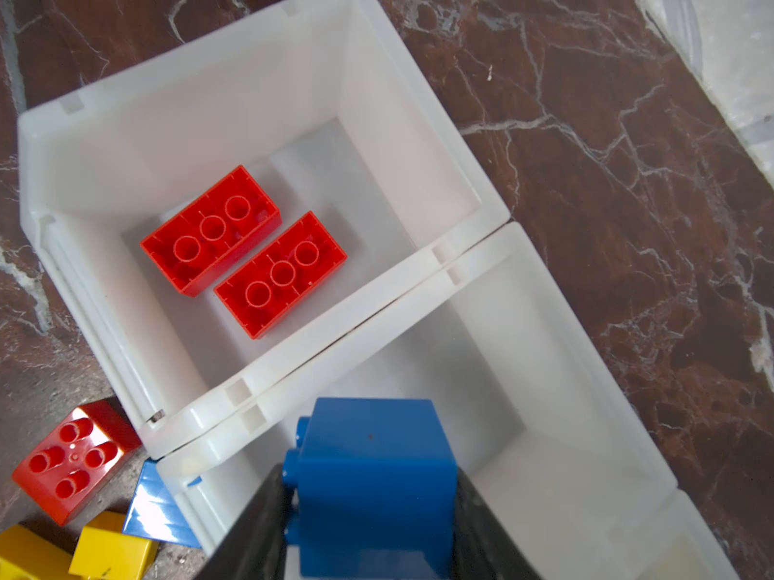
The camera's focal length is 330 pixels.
Work out how much the end effector should move sideways and vertically to point at the blue lego. Use centimetres. Number only. Count right and down as positive.
0.5, -1.8
